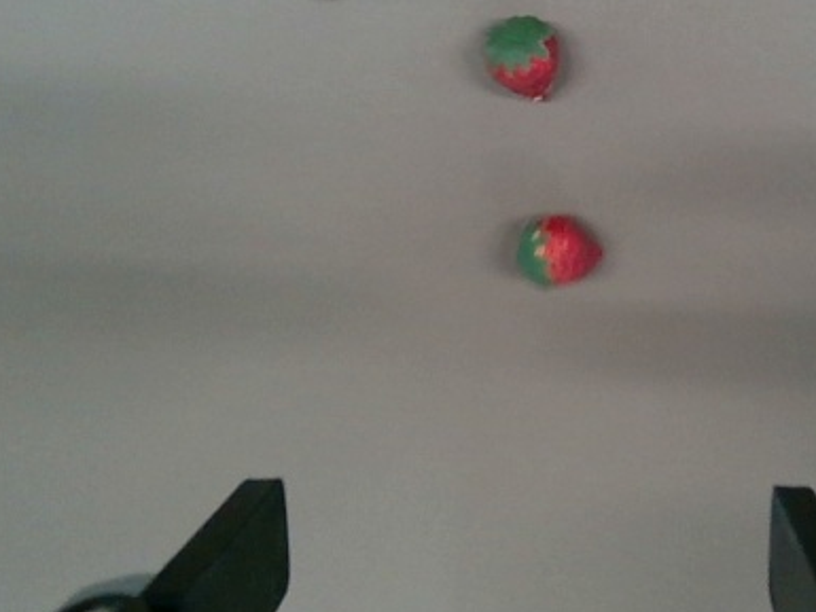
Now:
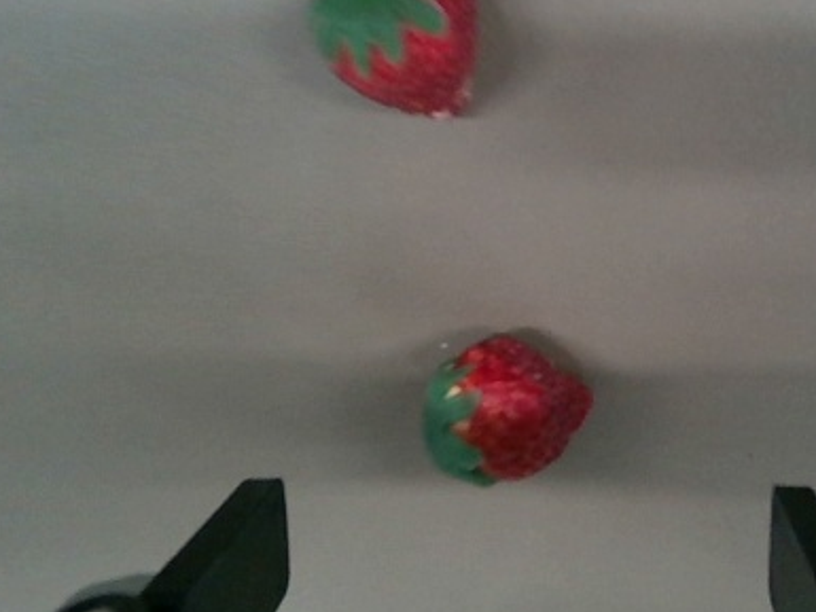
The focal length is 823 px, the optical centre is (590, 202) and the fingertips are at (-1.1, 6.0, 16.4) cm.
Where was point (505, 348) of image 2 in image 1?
[560, 222]
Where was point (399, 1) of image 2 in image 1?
[528, 43]
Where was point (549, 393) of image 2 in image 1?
[582, 245]
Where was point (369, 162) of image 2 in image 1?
[497, 122]
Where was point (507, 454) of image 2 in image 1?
[560, 272]
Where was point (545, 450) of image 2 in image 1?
[580, 273]
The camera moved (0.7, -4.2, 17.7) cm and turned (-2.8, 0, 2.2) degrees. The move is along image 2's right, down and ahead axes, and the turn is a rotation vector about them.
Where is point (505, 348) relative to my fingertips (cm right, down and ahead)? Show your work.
Match in image 1: (560, 222)
Lens distortion: small
Corrected for the turn = (560, 222) rotated by (2.8, 0, -2.2) degrees = (560, 183)
Shift in y = 183 − 348 = -165 px
Pixels from centre = 183 − 202 = -19 px
Depth = (focal length × move down − pixels from centre × move ahead) / shift = (823 × (-4.2) − (-19) × 17.7) / (-165) = (-3456.6 − (-336.3)) / (-165) = -3120.3 / (-165) = 18.9 cm
Right of the camera = (x − centre x) × depth / focal length = (505 − 590) × 18.9 / 823 = -2.0 cm
Down from the camera = (y − centre y) × depth / focal length = (348 − 202) × 18.9 / 823 = 3.4 cm
From the fingertips = (right, down, depth) − fingertips = (-2.0, 3.4, 18.9) − (-1.1, 6.0, 16.4) = (-0.9, -2.6, 2.5) cm
Is that point where the fingertips would close? no
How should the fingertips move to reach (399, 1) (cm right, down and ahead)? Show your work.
Match in image 1: (528, 43)
Lens distortion: small
Corrected for the turn = (528, 43) rotated by (2.8, 0, -2.2) degrees = (520, 3)
Shift in x = 520 − 399 = 121 px
Pixels from centre = 520 − 590 = -70 px
Depth = (focal length × move right − pixels from centre × move ahead) / shift = (823 × 0.7 − (-70) × 17.7) / 121 = (576.1 − (-1239)) / 121 = 1815.1 / 121 = 15.0 cm
Right of the camera = (x − centre x) × depth / focal length = (399 − 590) × 15.0 / 823 = -3.5 cm
Down from the camera = (y − centre y) × depth / focal length = (1 − 202) × 15.0 / 823 = -3.7 cm
From the fingertips = (right, down, depth) − fingertips = (-3.5, -3.7, 15.0) − (-1.1, 6.0, 16.4) = (-2.4, -9.7, -1.4) cm
Is that point where the fingertips would close? no
